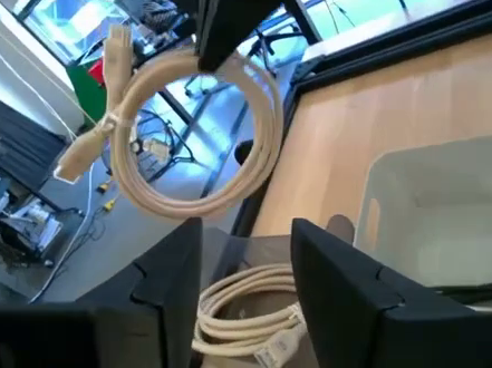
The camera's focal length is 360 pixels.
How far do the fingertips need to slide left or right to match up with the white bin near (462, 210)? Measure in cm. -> It's 23.0 centimetres to the right.
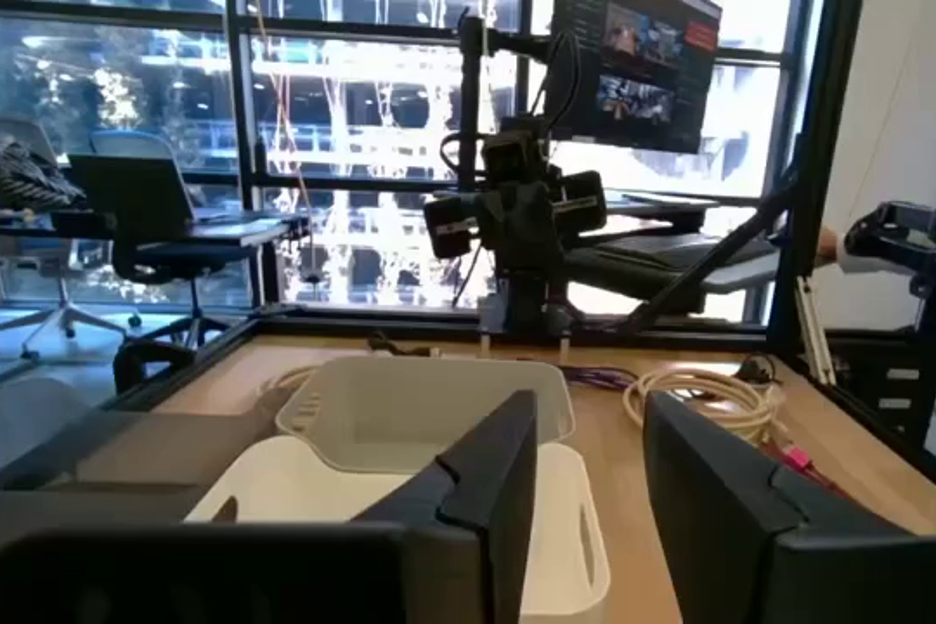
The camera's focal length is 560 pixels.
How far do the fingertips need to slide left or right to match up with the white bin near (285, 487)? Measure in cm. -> It's 16.0 centimetres to the left.
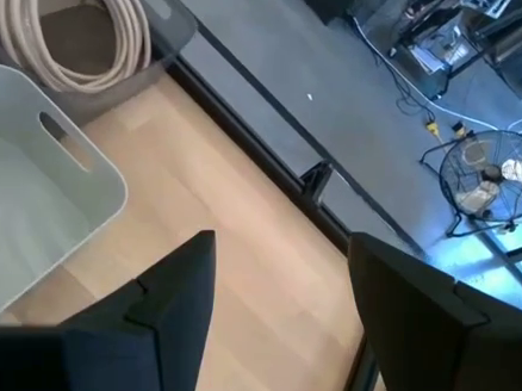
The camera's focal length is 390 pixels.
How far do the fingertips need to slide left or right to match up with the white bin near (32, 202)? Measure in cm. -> It's 18.9 centimetres to the left.
